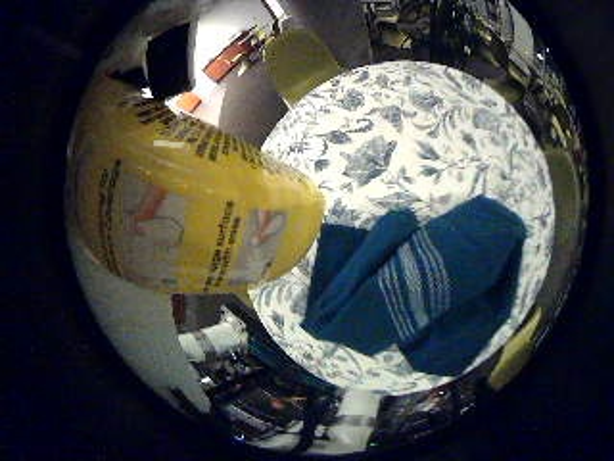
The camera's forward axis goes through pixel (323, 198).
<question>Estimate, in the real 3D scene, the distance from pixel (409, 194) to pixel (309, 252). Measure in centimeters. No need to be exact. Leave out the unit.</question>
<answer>21</answer>
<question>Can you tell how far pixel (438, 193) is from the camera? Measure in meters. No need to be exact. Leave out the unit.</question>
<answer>0.22</answer>
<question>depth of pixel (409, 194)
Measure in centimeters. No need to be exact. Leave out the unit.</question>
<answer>24</answer>
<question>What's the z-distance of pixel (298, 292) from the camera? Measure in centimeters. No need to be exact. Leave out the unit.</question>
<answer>25</answer>
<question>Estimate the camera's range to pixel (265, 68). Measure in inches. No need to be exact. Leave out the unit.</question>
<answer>85</answer>
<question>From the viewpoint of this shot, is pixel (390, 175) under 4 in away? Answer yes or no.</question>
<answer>no</answer>
